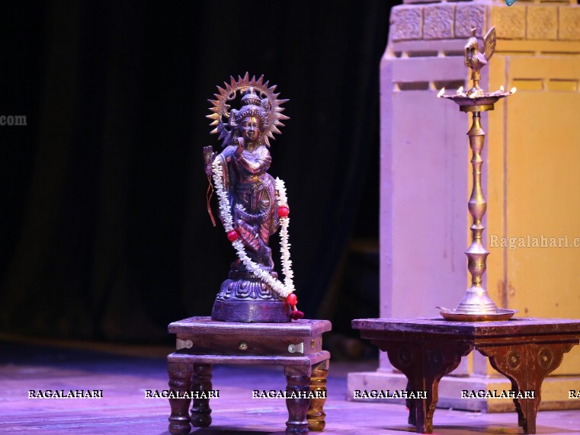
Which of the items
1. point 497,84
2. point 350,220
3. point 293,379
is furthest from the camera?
point 350,220

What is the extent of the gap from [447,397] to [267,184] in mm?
2464

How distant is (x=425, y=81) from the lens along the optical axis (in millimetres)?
14430

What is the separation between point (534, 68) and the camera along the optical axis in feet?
46.8

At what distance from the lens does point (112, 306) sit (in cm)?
1987

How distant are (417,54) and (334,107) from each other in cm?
364

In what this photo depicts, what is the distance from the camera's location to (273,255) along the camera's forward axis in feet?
61.7

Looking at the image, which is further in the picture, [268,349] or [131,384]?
[131,384]

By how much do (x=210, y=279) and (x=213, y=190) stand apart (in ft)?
22.6

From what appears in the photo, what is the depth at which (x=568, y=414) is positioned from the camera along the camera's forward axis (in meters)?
13.9

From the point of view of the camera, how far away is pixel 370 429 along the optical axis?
12615 millimetres

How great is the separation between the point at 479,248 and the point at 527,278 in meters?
1.88

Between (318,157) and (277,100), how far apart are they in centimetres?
602

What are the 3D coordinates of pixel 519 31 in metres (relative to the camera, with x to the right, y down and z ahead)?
(1.18, -0.96, 14.22)

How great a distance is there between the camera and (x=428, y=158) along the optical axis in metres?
14.5

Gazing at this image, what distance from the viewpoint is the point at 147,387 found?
15.6m

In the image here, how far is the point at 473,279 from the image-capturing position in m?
12.4

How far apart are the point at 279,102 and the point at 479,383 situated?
2.36 meters

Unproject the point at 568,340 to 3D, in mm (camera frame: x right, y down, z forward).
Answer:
(1241, 551, 12327)

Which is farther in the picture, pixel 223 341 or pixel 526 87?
pixel 526 87

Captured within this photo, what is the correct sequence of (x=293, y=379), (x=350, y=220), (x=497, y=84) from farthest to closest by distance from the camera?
1. (x=350, y=220)
2. (x=497, y=84)
3. (x=293, y=379)

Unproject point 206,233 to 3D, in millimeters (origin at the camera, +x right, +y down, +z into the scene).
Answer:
(-580, 112, 19297)
